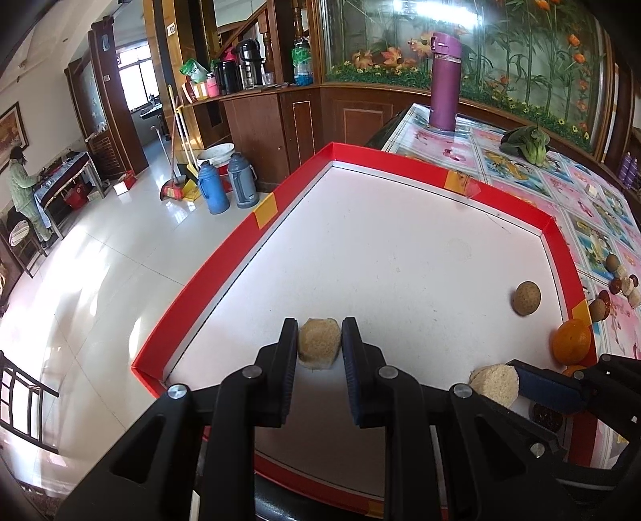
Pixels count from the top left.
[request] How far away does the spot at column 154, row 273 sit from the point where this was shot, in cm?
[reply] I'd say 122.5 cm.
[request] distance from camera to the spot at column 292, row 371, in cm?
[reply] It's roughly 8.9 cm from the lens.
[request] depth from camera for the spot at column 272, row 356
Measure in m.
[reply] Roughly 0.091 m.
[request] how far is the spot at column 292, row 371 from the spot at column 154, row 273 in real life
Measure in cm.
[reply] ~148.3 cm
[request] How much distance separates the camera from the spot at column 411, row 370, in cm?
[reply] Somewhere near 11.3 cm.
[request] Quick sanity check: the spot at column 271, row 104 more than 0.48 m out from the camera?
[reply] yes
